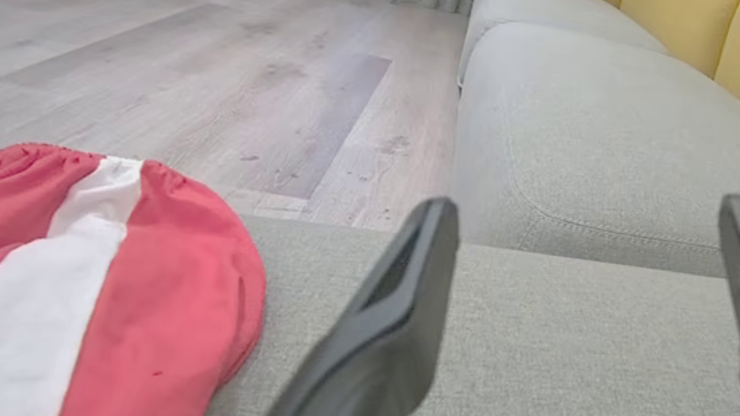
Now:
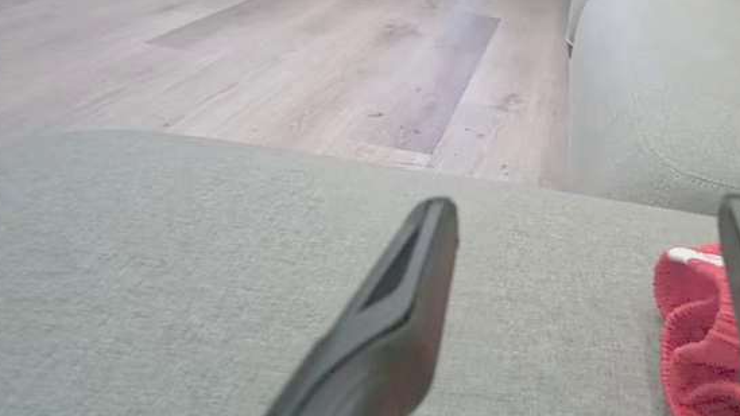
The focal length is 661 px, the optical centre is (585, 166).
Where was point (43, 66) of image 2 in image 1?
out of view
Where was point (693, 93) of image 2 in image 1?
[565, 137]
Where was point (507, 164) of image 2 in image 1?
[390, 209]
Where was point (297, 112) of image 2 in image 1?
[162, 155]
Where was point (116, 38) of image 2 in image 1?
out of view
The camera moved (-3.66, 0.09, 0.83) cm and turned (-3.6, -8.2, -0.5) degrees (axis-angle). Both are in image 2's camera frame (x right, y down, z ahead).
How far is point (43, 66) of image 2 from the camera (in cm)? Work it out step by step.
Match in image 1: out of view, so can't triangulate
Estimated depth ≈ 127.4 cm
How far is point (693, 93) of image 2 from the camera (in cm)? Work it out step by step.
Match in image 1: (565, 137)
Lens distortion: small
Without the rotation = (565, 137) rotated by (3.6, 8.2, 0.5) degrees = (661, 95)
Shift in x = 661 - 693 = -32 px
Pixels from centre = 661 - 585 = 76 px
Depth = (focal length · move right - pixels from centre · move ahead) / shift = (661 · (-3.66) - 76 · 0.83) / (-32) = (-2419.26 - 63.08) / (-32) = -2482.34 / (-32) = 77.6 cm
